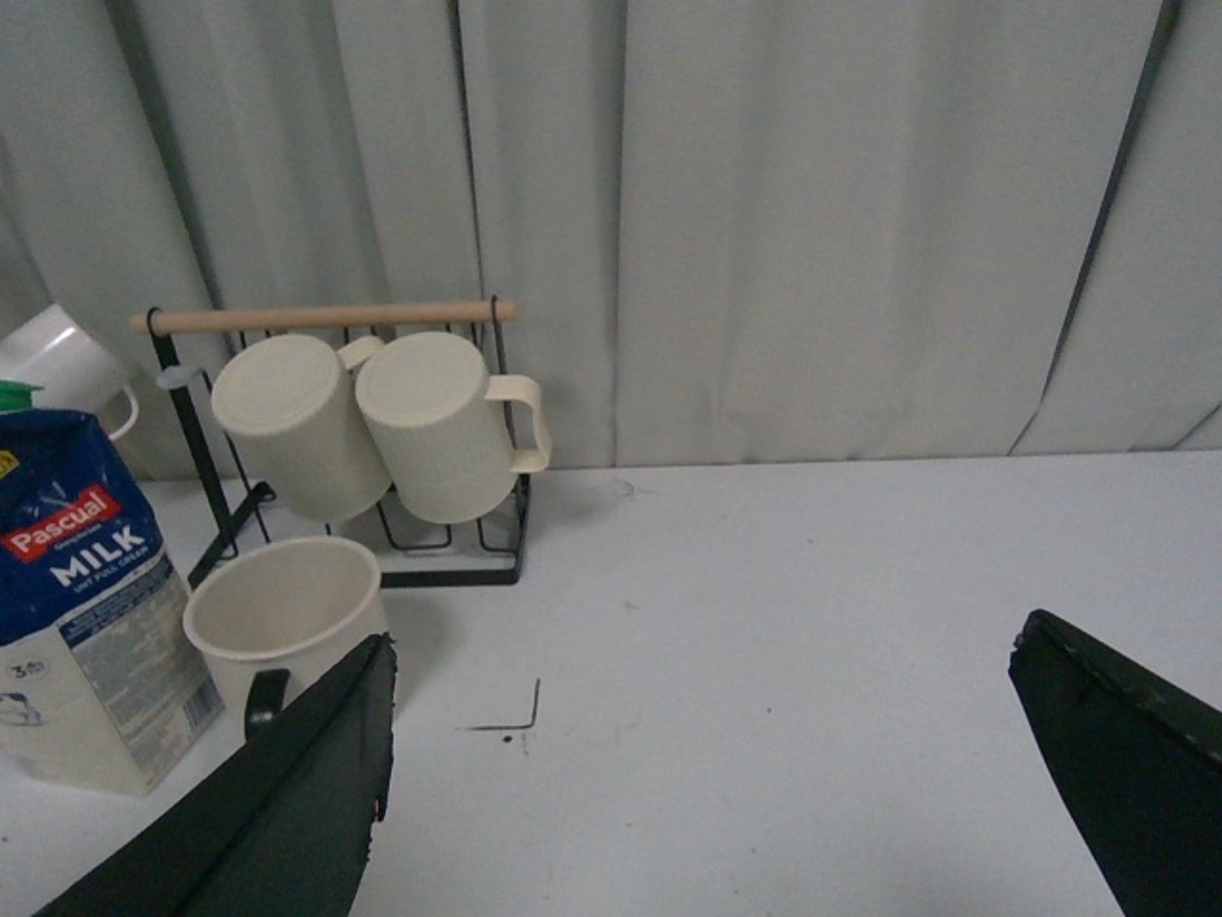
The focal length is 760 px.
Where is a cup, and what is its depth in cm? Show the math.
Location: (430, 400)
Edge pixels: (420, 333), (497, 504)
Size in the image = sqrt((497 - 420)**2 + (504 - 333)**2) = 188 px
Real size ~ 11.4 cm
Depth = focal length * real size / size in the image = 760 * 11.4 / 188 = 46.1 cm
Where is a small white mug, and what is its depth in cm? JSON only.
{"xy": [281, 396], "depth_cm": 42.2}
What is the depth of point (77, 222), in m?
0.492
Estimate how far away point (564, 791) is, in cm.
37.7
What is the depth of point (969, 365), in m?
0.574
